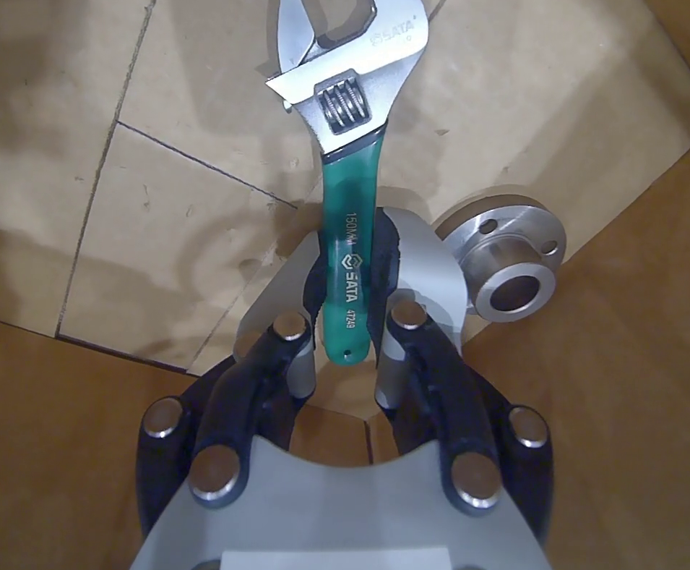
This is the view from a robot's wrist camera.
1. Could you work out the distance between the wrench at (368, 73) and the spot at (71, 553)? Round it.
approximately 18 cm
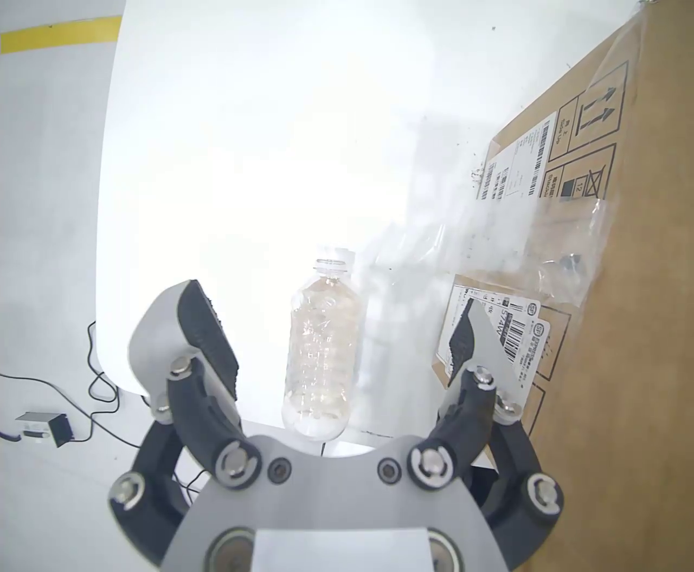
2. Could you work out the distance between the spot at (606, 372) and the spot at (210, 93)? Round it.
approximately 37 cm
